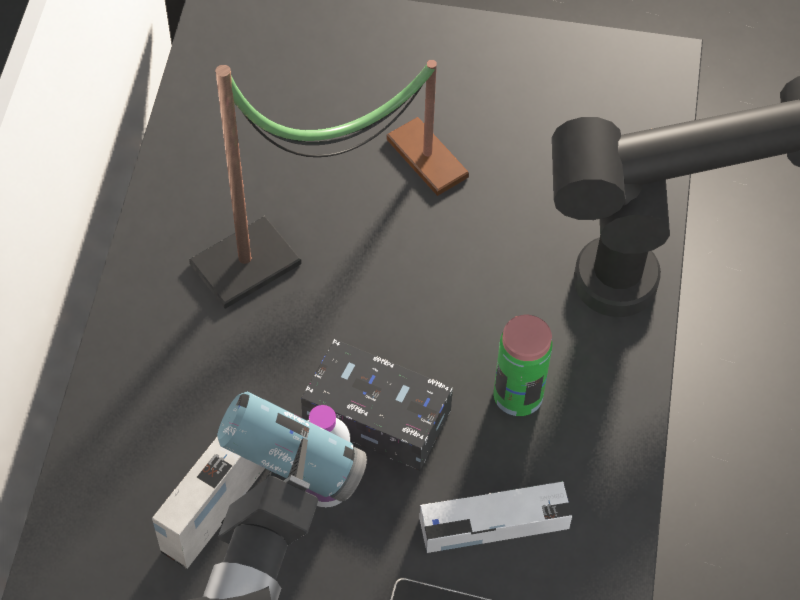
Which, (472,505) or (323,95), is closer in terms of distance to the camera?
(472,505)

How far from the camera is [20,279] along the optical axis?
204.6 cm

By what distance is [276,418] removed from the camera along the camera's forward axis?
1768mm

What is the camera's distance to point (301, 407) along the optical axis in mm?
2101

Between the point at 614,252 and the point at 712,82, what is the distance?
1243 mm

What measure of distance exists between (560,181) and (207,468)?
0.527 metres

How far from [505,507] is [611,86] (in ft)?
2.271

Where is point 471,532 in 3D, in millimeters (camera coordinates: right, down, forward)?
(84, 272, 1974)

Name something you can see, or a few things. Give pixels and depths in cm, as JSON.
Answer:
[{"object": "jar", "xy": [281, 442], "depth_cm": 176.3}]

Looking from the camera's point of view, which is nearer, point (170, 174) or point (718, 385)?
point (170, 174)

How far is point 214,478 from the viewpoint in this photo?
1.939m

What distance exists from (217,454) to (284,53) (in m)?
0.695

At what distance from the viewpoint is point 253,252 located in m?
2.204

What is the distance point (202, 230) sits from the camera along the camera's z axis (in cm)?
224.0

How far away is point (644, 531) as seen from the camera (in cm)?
201.8

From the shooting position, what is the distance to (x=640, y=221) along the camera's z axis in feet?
6.580

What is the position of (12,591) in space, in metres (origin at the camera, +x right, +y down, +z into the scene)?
(-0.452, 0.340, 1.967)

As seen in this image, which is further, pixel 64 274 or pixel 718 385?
pixel 718 385
